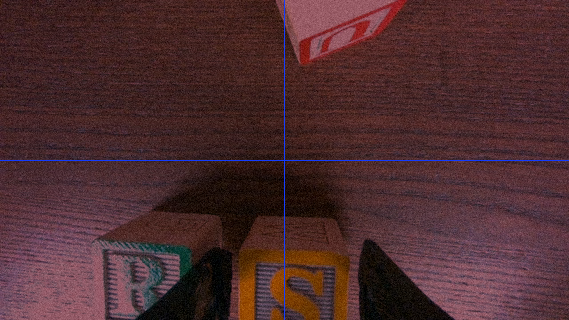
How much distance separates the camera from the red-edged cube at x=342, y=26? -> 78 mm
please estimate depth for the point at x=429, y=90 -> 104 mm
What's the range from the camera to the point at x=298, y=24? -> 76 mm
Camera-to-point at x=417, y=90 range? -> 105 mm
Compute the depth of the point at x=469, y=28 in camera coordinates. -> 101 mm
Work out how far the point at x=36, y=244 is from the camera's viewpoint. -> 122 mm
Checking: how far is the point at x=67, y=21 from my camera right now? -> 112 mm
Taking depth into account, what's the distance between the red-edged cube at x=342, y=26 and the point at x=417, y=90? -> 43 mm
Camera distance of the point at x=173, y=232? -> 91 mm
